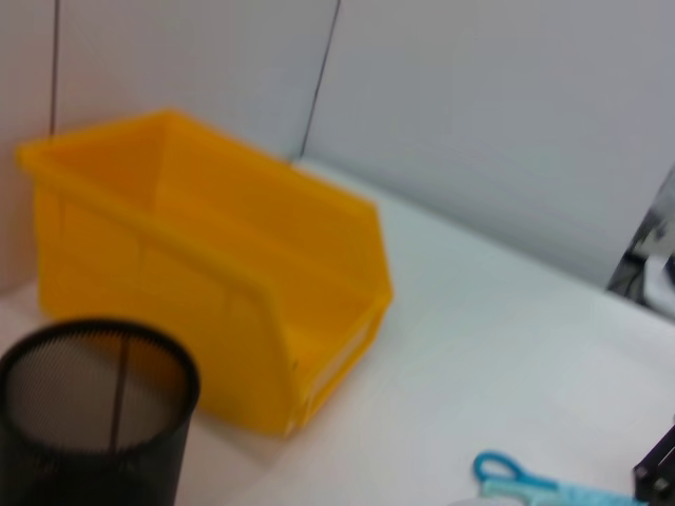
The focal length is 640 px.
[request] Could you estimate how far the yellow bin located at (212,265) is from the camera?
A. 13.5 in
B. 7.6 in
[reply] A
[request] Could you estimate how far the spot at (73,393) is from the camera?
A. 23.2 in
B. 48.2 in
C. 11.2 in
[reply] C
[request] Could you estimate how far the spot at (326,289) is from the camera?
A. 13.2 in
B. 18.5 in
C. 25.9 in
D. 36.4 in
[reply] B
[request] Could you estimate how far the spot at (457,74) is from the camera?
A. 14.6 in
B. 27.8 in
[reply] B
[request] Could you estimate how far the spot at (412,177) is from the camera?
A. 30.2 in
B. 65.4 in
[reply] A
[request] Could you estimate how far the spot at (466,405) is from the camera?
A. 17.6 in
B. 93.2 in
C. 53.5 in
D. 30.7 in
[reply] A
